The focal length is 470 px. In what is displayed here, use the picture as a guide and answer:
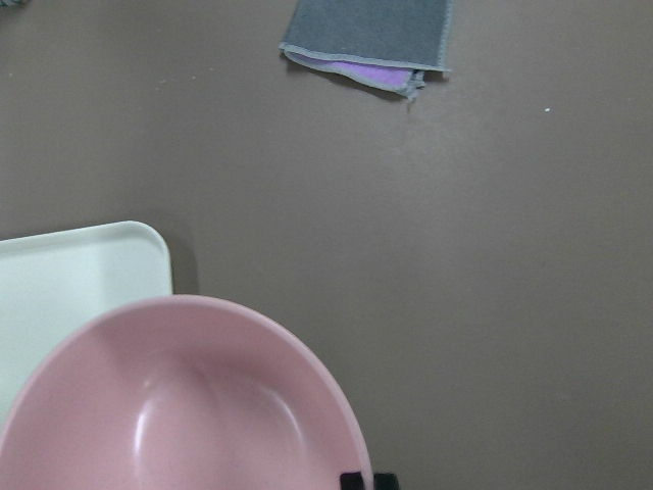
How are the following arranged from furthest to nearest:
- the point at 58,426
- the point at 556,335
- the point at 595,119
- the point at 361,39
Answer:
the point at 361,39 > the point at 595,119 > the point at 556,335 > the point at 58,426

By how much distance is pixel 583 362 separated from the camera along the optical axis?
32.9cm

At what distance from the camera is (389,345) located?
13.59 inches

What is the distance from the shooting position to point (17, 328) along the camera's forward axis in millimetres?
378

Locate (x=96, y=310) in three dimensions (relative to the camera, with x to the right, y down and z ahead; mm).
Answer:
(-183, 53, 374)

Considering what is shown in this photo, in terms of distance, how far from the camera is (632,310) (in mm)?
332

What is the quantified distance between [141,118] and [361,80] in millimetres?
189

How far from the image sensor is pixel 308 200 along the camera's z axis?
0.373 meters

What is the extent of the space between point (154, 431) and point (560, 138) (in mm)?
340

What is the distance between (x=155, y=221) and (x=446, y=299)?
0.780ft

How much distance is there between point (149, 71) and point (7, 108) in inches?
5.26

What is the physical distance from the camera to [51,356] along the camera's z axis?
19.7 centimetres

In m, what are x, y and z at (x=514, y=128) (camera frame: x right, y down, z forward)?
(0.145, -0.090, 0.367)

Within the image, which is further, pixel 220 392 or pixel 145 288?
pixel 145 288

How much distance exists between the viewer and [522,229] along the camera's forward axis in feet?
1.152

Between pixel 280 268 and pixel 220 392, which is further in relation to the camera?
pixel 280 268

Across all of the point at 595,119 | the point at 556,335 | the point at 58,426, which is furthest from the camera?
the point at 595,119

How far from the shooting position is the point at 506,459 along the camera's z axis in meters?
0.323

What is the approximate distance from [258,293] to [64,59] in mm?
279

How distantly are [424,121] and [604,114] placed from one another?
0.445ft

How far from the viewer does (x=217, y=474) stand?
0.213m

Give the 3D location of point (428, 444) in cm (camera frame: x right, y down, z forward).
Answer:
(7.0, 14.1, 33.0)

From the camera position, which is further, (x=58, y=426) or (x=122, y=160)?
(x=122, y=160)
